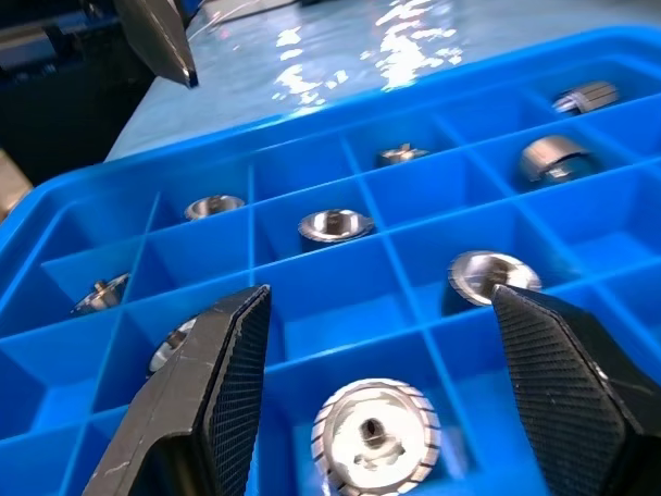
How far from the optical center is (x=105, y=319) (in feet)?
0.540

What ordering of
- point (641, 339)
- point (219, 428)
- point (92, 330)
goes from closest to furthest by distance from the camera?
1. point (219, 428)
2. point (641, 339)
3. point (92, 330)

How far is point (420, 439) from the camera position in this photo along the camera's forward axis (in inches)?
4.83

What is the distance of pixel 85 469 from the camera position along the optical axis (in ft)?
0.398

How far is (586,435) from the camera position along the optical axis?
67 mm

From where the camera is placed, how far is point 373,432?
0.128 meters

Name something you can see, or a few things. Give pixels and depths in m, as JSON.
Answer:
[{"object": "roller", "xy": [375, 437], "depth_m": 0.127}]

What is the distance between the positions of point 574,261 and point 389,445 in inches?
3.44

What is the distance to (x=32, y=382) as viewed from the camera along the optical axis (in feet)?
0.561

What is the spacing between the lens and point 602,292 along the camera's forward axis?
0.132 metres

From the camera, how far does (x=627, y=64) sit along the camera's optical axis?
22.3 cm

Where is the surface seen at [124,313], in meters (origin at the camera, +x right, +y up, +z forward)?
(-0.080, -0.026, 0.164)

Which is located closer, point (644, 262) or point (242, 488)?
point (242, 488)

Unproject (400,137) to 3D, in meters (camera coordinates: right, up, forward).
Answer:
(0.038, 0.060, 0.235)

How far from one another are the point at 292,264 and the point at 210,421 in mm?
110

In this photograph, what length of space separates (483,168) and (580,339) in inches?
5.24

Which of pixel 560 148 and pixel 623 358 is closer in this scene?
pixel 623 358

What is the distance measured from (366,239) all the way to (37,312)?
0.490 feet
